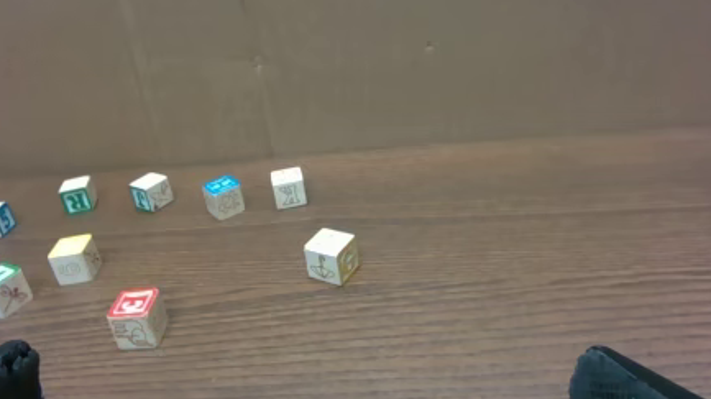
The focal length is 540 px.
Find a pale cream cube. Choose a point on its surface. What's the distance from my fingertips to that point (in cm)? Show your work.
Where the fingertips would meet: pixel (317, 372), depth ≈ 9.5 cm
Pale cream cube: pixel (332, 253), depth ≈ 39.7 cm
Ahead = object depth - fingertip depth = 39.7 - 9.5 = 30.2 cm
Right of the fingertips ≈ 1.1 cm
Down from the fingertips ≈ 2.2 cm
Total distance = √(ahead² + right² + down²) = √(30.2² + 1.1² + 2.2²) = 30.3 cm
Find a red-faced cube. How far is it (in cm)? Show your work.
Position in the image: (138, 311)
Edges: (134, 291), (140, 348)
Apparent size = √((140 - 134)² + (348 - 291)²) = 57 px
Real size ≈ 4.0 cm
Distance = focal length × real size / apparent size = 540 × 4.0 / 57 = 37.9 cm
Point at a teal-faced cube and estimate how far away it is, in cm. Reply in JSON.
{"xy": [77, 189], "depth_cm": 57.8}
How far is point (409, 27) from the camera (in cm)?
56.6
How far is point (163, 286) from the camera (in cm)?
44.2
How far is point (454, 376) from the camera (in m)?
0.314
